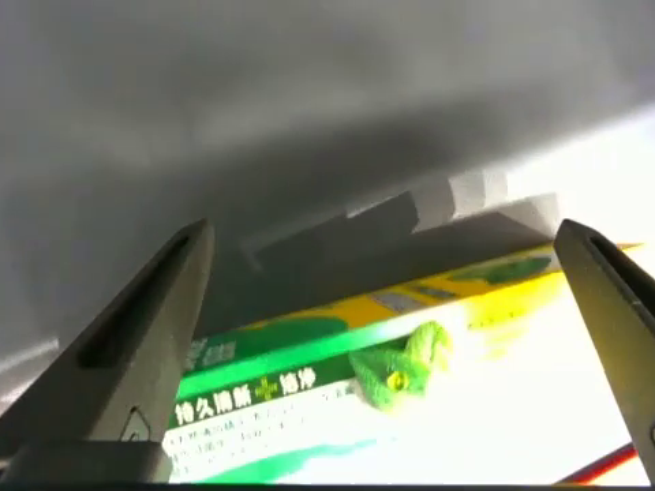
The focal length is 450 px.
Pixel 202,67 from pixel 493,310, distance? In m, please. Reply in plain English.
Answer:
The distance separating pixel 202,67 and pixel 493,310 is roughly 0.118 meters.
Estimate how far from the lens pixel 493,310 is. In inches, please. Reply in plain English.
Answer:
The distance between the lens and pixel 493,310 is 4.8 inches.
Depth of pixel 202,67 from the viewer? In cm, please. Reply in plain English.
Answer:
From the lens, pixel 202,67 is about 14.8 centimeters away.
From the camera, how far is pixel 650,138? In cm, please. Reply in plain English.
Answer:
Pixel 650,138 sits 17.2 centimeters from the camera.
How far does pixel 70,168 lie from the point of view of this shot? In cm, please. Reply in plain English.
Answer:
In this image, the depth of pixel 70,168 is roughly 14.5 centimeters.
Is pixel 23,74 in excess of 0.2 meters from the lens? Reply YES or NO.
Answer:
NO
